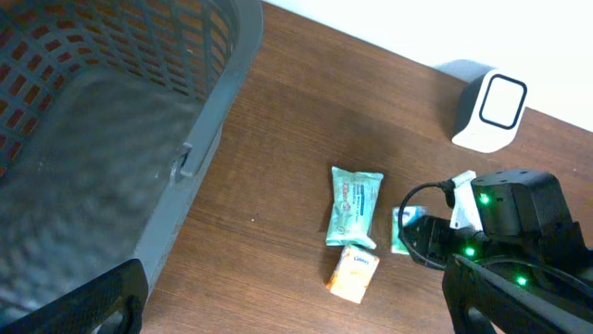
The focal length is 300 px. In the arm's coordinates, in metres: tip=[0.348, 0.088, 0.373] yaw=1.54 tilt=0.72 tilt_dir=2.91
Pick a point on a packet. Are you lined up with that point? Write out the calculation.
Packet: at (355, 185)
Going straight down, the gripper lands at: (251, 250)
Error right in the picture: about 0.161 m
Error up in the picture: about 0.105 m
Picture right, in the arm's axes = (cos(yaw), sin(yaw)) = (cos(1.54), sin(1.54)) = (0.031, 1.000)
Picture up, in the arm's axes = (-sin(yaw), cos(yaw)) = (-1.000, 0.031)
Move = error right * picture right + error up * picture up = 0.161 * (0.031, 1.000) + 0.105 * (-1.000, 0.031) = (-0.100, 0.164) m
New position = tip + move = (0.348, 0.088) + (-0.100, 0.164) = (0.248, 0.252) m
Distance to move = sqrt((-0.100)^2 + 0.164^2) = 0.192 m
Lined up (within 0.02 m)? 0.192 >= 0.02, so no
